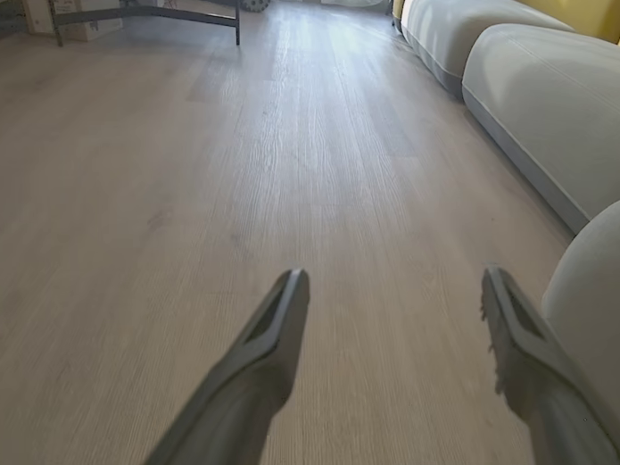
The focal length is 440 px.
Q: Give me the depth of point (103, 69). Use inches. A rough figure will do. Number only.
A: 68
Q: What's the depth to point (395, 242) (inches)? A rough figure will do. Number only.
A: 37
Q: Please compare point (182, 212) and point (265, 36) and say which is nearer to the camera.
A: point (182, 212)
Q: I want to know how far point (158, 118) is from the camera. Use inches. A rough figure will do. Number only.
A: 55
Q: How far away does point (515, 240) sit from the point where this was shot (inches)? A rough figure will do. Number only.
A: 38
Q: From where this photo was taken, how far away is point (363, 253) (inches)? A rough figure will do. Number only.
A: 35
